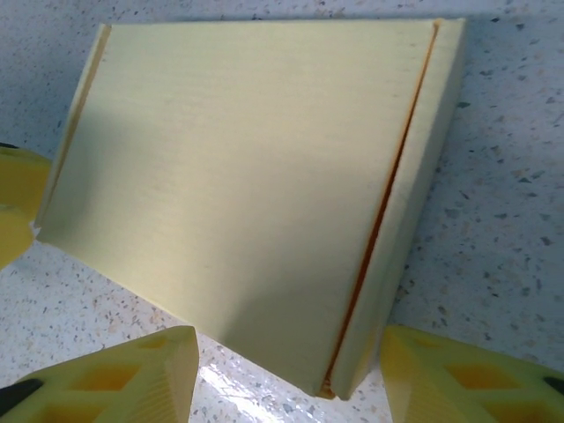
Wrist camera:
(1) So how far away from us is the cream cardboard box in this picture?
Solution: That's 4.2 in.
